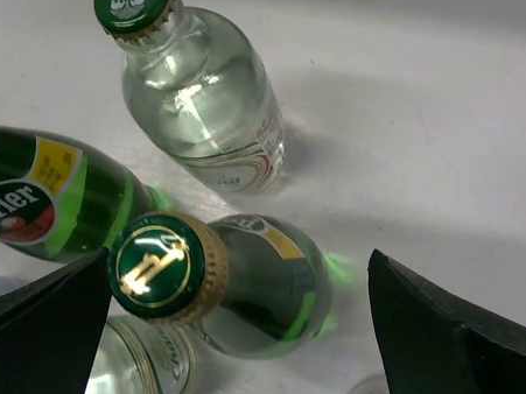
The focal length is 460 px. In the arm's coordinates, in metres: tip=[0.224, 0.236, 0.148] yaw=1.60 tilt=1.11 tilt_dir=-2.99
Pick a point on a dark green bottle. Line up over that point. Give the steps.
Dark green bottle: pixel (243, 278)
Where the gripper would land: (237, 265)
Gap right in the picture ≈ 0.003 m
Gap up in the picture ≈ -0.004 m
Picture right, in the arm's axes = (cos(yaw), sin(yaw)) = (cos(1.60), sin(1.60)) = (-0.029, 1.000)
Picture up, in the arm's axes = (-sin(yaw), cos(yaw)) = (-1.000, -0.029)
Move = gap right * picture right + gap up * picture up = 0.003 * (-0.029, 1.000) + (-0.004) * (-1.000, -0.029) = (0.004, 0.003) m
New position = tip + move = (0.224, 0.236) + (0.004, 0.003) = (0.228, 0.239) m
Distance to move = sqrt(0.004^2 + 0.003^2) = 0.005 m
Lined up before moving (within 0.02 m)? 0.005 < 0.02, so yes
